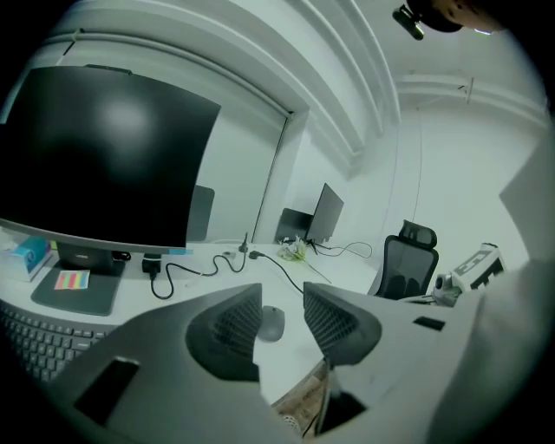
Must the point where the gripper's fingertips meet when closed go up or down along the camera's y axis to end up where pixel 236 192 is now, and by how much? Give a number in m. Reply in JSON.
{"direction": "up", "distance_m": 0.241}

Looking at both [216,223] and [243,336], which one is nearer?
[243,336]

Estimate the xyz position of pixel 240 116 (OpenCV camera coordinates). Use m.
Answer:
(-0.250, -0.676, 0.698)

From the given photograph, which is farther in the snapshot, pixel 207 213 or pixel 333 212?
pixel 333 212

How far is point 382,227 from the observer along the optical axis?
1.23 metres

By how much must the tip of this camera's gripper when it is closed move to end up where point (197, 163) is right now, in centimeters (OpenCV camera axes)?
(-16.3, -16.2, 10.3)

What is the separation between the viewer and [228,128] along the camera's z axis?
2.237 feet

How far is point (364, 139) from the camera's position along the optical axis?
130.7 centimetres

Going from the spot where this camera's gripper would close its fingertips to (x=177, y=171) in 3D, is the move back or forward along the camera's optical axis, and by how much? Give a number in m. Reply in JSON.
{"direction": "forward", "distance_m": 0.081}

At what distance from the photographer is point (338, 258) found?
35.97 inches

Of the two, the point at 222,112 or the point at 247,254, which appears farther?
the point at 222,112

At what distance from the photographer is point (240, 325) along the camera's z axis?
73mm

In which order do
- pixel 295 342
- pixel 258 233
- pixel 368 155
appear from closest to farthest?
pixel 295 342, pixel 258 233, pixel 368 155

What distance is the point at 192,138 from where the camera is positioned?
7.60 inches

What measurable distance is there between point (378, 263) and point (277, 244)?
3.470ft

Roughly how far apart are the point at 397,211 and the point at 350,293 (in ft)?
5.34

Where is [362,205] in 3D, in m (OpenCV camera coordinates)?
(0.993, -0.174, 1.395)

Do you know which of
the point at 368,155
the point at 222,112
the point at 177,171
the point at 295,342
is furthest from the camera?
the point at 368,155

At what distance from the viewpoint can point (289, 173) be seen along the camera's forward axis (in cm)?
85.7

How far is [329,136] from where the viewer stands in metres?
1.06

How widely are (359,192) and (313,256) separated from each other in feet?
3.66

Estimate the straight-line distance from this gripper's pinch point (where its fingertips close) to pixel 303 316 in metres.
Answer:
0.29

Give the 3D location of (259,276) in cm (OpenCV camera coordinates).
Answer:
(-7.0, 20.0, 44.4)

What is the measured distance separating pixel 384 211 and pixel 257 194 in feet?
4.47

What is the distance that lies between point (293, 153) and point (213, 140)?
524 mm

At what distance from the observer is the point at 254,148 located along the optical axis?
837mm

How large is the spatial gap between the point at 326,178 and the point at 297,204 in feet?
1.47
